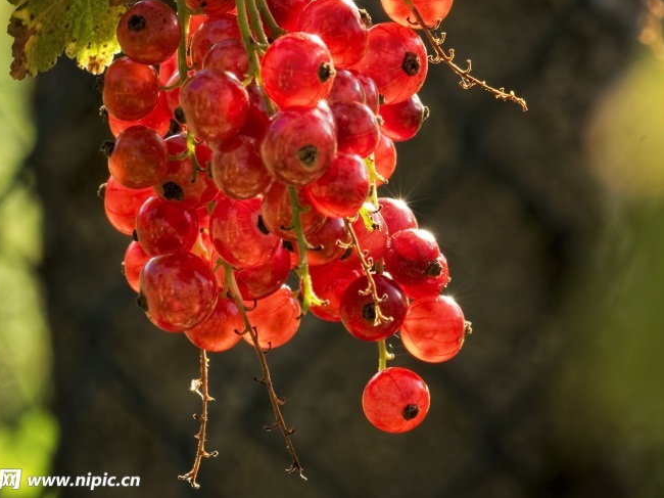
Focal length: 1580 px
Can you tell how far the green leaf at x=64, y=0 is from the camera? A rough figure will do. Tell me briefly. Maybe 20 centimetres.
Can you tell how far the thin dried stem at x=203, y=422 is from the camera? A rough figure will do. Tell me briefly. Maybe 20 centimetres.
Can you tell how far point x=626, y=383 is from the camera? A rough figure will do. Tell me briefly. Maybe 10 centimetres.
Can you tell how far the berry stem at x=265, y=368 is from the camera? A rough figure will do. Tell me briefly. Maybe 19 centimetres.
